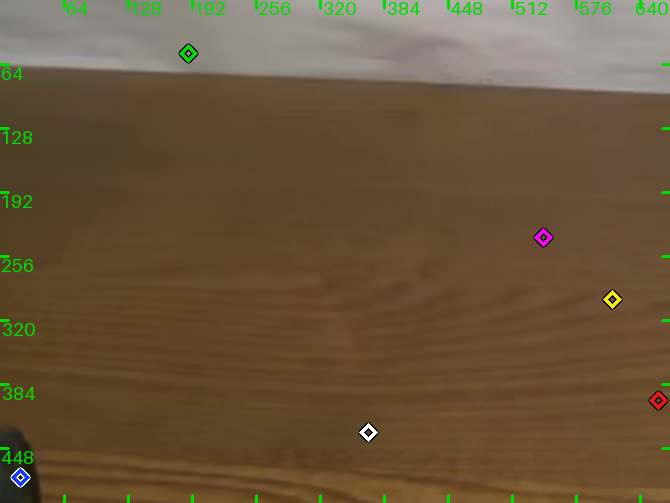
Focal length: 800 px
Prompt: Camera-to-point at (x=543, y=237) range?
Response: 44 centimeters

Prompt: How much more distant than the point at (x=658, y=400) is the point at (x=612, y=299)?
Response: 6 centimeters

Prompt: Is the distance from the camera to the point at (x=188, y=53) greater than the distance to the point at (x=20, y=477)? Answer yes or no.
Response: yes

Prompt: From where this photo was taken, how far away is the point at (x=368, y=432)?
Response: 34 centimeters

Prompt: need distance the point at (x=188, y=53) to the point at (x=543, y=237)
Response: 35 centimeters

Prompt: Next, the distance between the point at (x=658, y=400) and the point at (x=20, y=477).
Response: 30 centimeters

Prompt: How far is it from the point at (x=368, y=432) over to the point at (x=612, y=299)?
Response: 15 centimeters

